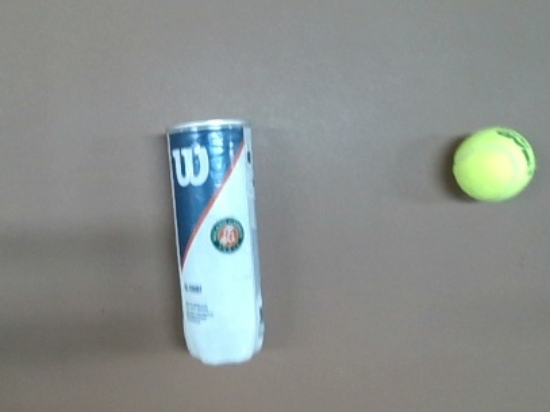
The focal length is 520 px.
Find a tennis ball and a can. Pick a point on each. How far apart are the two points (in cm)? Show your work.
Tennis ball: pixel (493, 161), depth ≈ 45.9 cm
Can: pixel (208, 150), depth ≈ 42.9 cm
Gap in the image plane ≈ 25.2 cm
Depth gap = 45.9 − 42.9 = 3.0 cm
Straight-line distance = √(gap in the image plane² + depth gap²) = √(25.2² + 3.0²) = 25.4 cm
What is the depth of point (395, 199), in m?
0.52
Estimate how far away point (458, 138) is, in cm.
51.0
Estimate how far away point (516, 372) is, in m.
0.56
